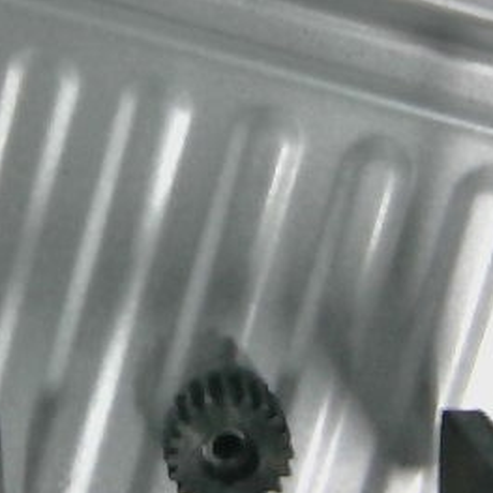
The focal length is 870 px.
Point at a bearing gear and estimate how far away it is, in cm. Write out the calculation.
Location: (229, 450)
Edge pixels: (165, 457), (287, 426)
Apparent size = sqrt((287 - 165)^2 + (457 - 426)^2) = 126 px
Real size: about 2.1 cm
Depth = focal length * real size / apparent size = 870 * 2.1 / 126 = 14.5 cm
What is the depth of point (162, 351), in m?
0.156
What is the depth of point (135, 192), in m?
0.154
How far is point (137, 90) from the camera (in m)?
0.153
